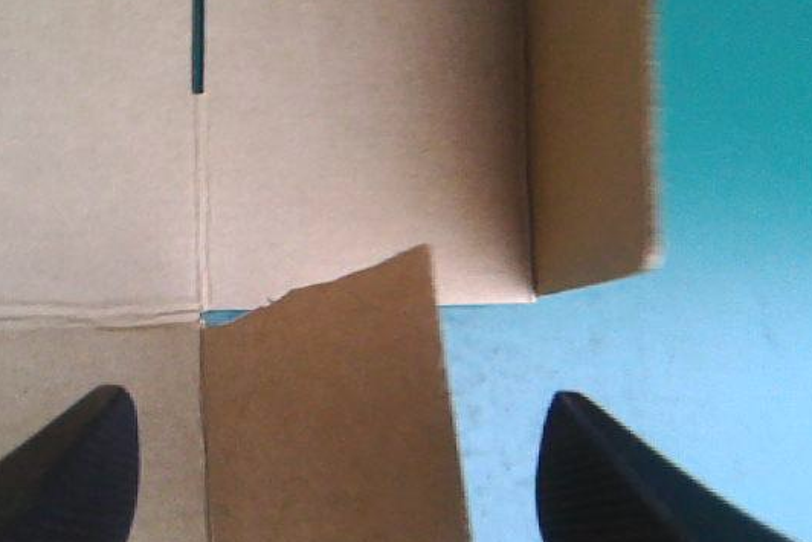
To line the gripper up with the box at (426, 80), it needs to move 3.0 centimeters to the right.
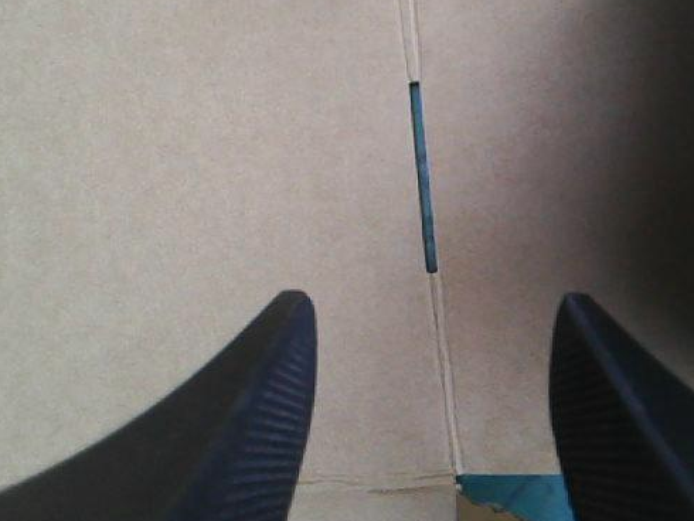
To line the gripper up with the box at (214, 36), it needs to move 7.2 centimeters to the left.
